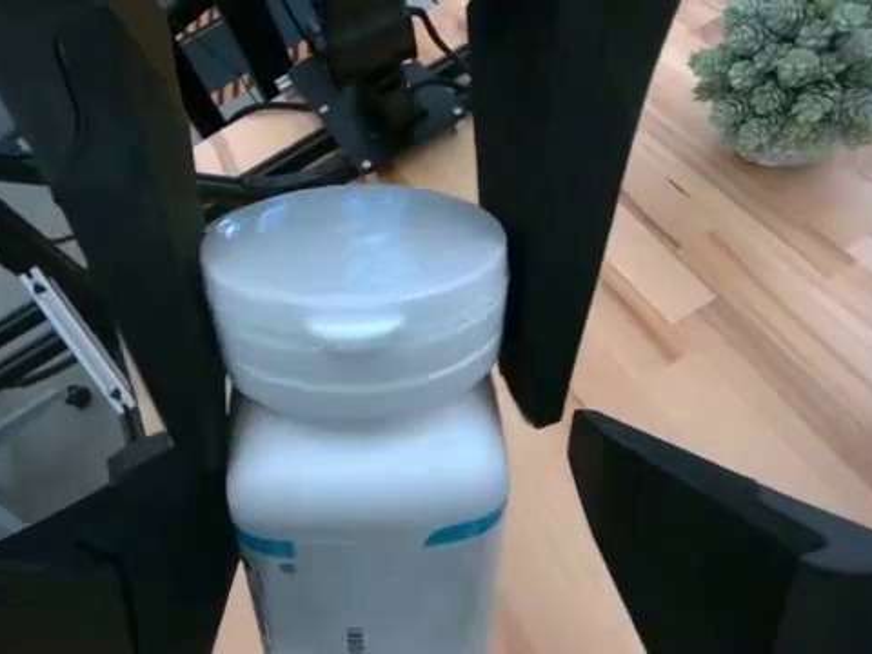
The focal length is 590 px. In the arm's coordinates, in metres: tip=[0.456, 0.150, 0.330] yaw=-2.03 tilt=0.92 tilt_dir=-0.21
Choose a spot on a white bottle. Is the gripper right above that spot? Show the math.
White bottle: pixel (356, 271)
Going straight down, the gripper lands at: (423, 430)
Offset right in the image ~ 0.004 m
Offset up in the image ~ 0.002 m
Image right, in the arm's axes = (cos(yaw), sin(yaw)) = (cos(-2.03), sin(-2.03)) = (-0.443, -0.896)
Image up, in the arm's axes = (-sin(yaw), cos(yaw)) = (0.896, -0.443)
Move = offset right * image right + offset up * image up = 0.004 * (-0.443, -0.896) + 0.002 * (0.896, -0.443) = (0.000, -0.004) m
Target = tip + move = (0.456, 0.150) + (0.000, -0.004) = (0.456, 0.146) m
Length of the move = sqrt(0.000**2 + (-0.004)**2) = 0.004 m
Lined up (within 0.02 m)? 0.004 < 0.02, so yes
